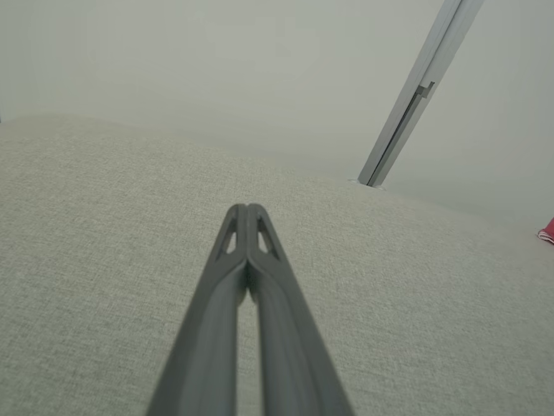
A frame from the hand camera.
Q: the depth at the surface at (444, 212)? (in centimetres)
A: 45.8
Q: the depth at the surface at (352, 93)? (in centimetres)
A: 66.4
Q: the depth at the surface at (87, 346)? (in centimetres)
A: 16.9
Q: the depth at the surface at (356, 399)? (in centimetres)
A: 19.3
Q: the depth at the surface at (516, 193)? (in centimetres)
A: 77.7
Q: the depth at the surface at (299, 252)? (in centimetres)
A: 28.1
